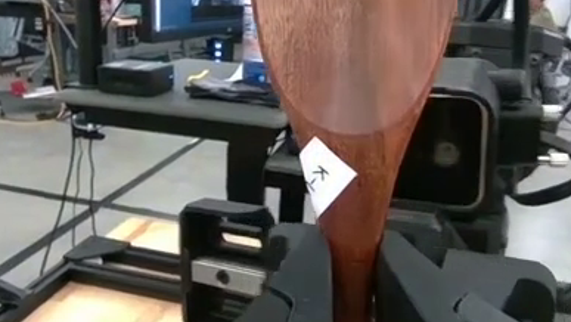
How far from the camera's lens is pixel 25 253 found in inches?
92.59

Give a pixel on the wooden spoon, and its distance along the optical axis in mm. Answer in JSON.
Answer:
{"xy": [351, 70], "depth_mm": 93}

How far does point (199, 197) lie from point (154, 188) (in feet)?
1.057

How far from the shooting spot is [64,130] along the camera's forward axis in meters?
4.125

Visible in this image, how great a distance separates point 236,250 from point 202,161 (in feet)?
11.099

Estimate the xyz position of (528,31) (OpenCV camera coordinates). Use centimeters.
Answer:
(10.8, -5.7, 20.6)

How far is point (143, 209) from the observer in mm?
2788

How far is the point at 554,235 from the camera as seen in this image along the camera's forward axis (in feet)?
8.843

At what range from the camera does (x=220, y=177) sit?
3275 mm

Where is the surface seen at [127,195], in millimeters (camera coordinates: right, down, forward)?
(-946, 209, 2920)

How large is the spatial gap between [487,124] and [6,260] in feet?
8.413

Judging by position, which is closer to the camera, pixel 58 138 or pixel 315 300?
pixel 315 300

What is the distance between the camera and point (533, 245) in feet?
8.396

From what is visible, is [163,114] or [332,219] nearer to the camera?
[332,219]

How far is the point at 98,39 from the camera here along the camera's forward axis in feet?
3.193

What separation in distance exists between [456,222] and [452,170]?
2.0 centimetres

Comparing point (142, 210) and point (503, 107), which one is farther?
point (142, 210)

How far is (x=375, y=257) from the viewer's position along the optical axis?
0.092 metres
